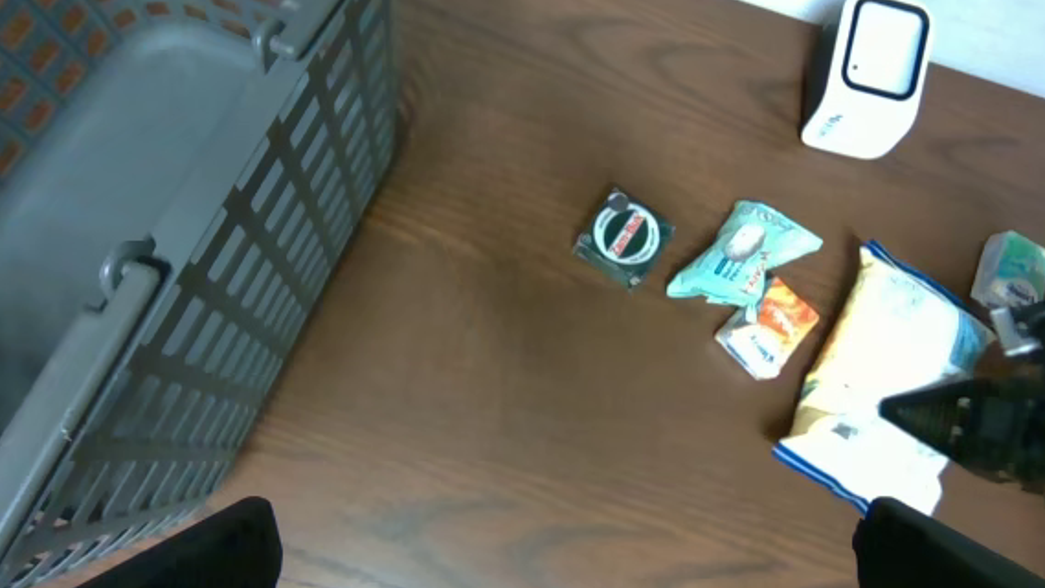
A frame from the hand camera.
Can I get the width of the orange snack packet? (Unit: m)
about 0.051 metres
